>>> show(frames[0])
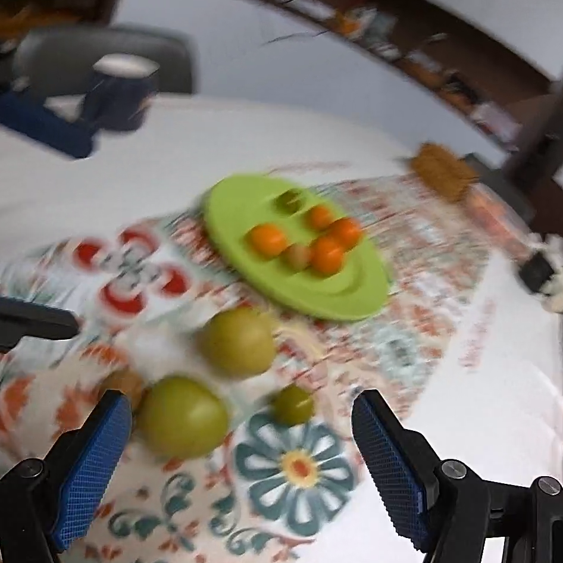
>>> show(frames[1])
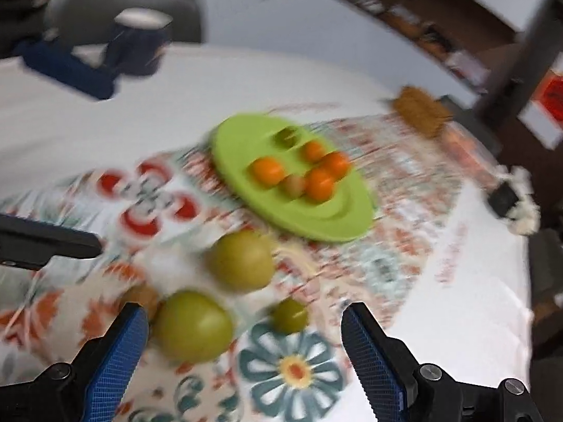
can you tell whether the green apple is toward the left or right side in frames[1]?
Left.
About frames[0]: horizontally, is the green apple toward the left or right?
Left.
